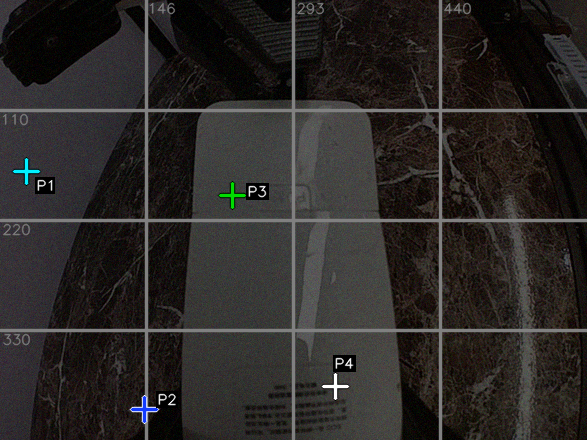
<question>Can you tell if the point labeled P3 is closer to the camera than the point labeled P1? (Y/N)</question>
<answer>Y.</answer>
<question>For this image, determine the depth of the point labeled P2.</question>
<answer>~0.276 meters.</answer>
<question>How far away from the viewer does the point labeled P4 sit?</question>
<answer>~0.066 meters.</answer>
